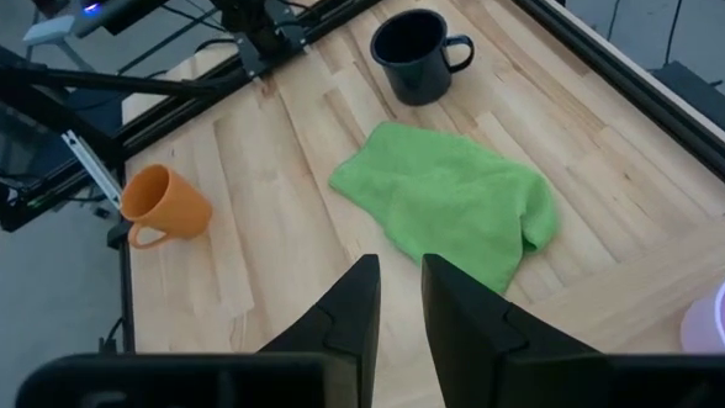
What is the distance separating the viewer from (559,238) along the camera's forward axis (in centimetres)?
42.2

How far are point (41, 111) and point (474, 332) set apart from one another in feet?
2.59

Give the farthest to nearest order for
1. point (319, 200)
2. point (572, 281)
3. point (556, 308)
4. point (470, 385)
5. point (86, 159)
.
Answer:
point (86, 159) > point (319, 200) > point (572, 281) > point (556, 308) > point (470, 385)

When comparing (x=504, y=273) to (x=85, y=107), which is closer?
(x=504, y=273)

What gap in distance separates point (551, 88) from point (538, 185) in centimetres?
16.7

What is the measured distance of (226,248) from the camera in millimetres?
575

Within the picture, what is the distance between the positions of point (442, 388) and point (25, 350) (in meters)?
2.44

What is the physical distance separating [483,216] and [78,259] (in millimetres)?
2206

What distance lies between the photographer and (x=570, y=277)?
0.40 m

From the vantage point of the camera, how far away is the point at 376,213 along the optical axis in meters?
0.50

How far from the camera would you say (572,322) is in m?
0.34

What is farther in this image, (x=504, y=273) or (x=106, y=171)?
(x=106, y=171)

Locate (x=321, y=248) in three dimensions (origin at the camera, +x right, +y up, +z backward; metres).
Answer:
(-0.053, -0.058, -0.520)

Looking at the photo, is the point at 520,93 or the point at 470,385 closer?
the point at 470,385

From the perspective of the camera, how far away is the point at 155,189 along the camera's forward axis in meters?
0.57

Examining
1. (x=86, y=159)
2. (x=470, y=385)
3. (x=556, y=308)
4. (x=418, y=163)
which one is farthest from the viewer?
(x=86, y=159)

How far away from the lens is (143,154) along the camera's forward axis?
0.74 m

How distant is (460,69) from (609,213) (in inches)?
10.73

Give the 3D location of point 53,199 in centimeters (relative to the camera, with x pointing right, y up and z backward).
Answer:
(-59.5, 0.9, -77.1)

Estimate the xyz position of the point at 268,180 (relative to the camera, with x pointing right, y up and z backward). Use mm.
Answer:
(-142, 35, -605)

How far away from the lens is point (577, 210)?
0.43 meters

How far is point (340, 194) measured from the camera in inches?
21.42

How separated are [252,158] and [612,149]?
0.50 m
